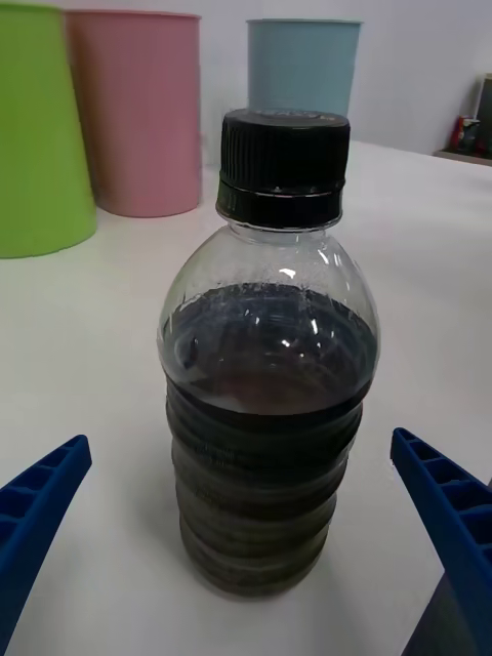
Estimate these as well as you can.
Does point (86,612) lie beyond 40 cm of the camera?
no
